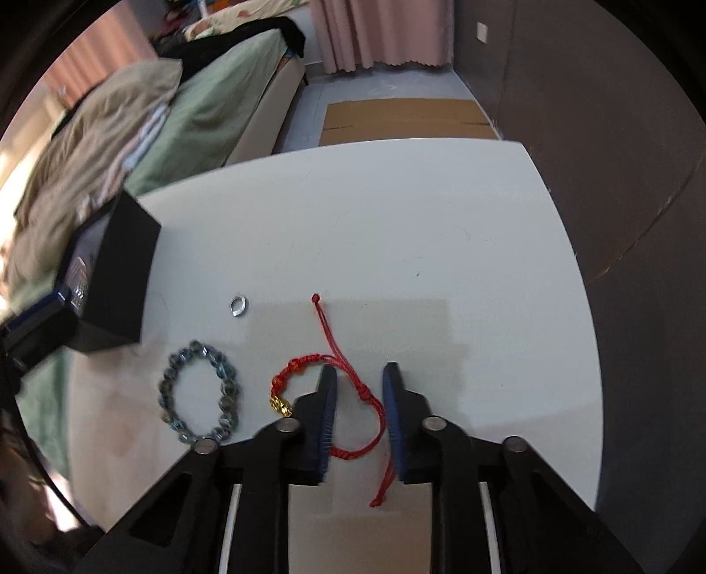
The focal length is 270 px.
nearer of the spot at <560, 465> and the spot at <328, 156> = spot at <560, 465>
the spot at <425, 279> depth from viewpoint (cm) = 14.0
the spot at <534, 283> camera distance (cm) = 12.7
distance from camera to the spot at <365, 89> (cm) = 100.9
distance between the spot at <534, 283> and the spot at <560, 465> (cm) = 10.0
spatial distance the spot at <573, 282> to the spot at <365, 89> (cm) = 135.6
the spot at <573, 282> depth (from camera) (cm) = 12.1
